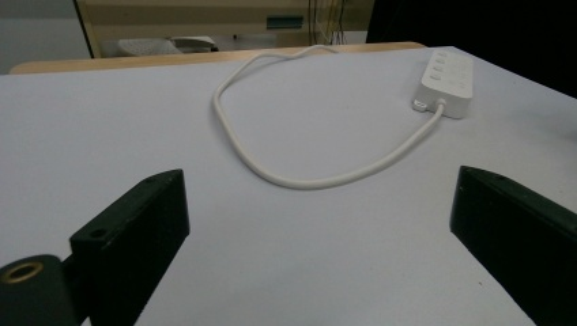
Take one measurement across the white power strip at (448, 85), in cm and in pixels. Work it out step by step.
Physical size ~ 6.7 cm
Edges: (422, 77), (472, 93)
Size in the image = sqrt((472 - 422)**2 + (93 - 77)**2) = 52 px
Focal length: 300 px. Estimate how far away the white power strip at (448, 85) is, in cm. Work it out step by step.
Distance from the camera = focal length * physical size / size in the image = 300 * 6.7 / 52 = 38.7 cm
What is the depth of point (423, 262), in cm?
21.2
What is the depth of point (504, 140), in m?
0.36
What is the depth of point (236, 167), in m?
0.27
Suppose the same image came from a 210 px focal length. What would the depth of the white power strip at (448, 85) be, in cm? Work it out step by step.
Distance from the camera = focal length * physical size / size in the image = 210 * 6.7 / 52 = 27.1 cm
